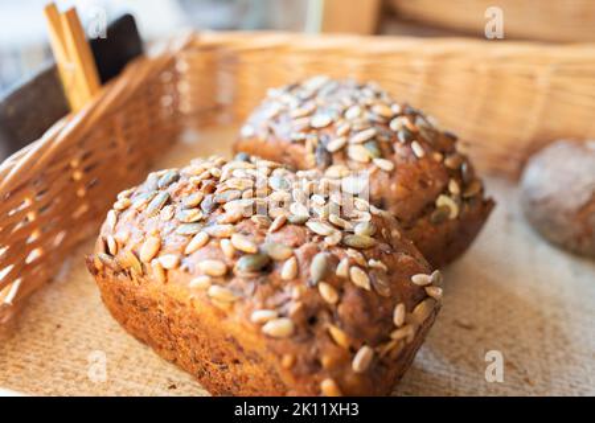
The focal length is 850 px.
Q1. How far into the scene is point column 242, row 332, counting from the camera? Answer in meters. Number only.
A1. 0.382

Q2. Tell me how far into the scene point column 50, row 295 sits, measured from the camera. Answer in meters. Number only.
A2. 0.500

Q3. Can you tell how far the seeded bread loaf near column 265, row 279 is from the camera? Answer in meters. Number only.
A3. 0.387

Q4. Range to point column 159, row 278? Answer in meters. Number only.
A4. 0.405

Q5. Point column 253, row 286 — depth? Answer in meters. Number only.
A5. 0.386

